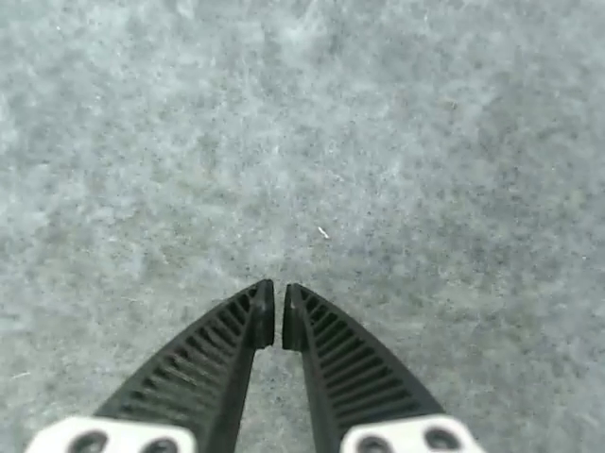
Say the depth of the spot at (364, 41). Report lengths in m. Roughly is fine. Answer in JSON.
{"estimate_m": 0.14}

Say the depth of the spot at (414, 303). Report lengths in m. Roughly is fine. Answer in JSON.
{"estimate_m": 0.14}

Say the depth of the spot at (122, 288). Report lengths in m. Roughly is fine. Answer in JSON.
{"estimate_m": 0.13}

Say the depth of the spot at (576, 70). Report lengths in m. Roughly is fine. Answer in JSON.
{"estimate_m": 0.15}

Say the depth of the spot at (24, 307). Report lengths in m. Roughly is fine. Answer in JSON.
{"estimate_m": 0.13}

